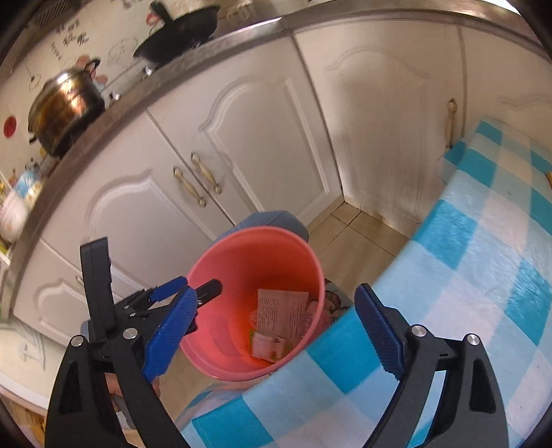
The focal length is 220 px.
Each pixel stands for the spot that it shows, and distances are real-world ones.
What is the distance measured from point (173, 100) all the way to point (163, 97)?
24 mm

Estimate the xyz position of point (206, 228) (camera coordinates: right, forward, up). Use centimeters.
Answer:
(-19.1, 57.5, -1.3)

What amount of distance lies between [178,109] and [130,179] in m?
0.184

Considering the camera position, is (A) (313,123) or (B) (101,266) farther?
(A) (313,123)

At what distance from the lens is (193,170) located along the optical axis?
18.73 inches

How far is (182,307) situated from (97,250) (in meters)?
0.109

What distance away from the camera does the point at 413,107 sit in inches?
13.14

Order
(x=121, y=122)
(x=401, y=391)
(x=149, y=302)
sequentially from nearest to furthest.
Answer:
(x=401, y=391), (x=149, y=302), (x=121, y=122)

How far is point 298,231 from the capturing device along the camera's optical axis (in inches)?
16.48

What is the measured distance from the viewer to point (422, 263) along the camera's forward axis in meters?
0.128

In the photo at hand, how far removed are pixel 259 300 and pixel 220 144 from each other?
0.364 metres

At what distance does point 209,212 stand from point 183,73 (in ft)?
1.173

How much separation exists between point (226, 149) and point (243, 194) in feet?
0.465

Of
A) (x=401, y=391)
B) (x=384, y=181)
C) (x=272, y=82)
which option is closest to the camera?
(x=401, y=391)

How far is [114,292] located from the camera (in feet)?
1.548

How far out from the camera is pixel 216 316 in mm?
346

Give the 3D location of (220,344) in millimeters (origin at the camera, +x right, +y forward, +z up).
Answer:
(-91, 304, -195)

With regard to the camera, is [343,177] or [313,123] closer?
[313,123]

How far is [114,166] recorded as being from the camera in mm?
356

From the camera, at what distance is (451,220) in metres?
0.136

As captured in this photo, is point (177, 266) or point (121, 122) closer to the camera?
point (121, 122)

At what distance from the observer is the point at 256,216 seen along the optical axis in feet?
1.284

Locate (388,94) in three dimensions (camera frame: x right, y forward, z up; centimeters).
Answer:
(24.4, 36.1, 28.4)
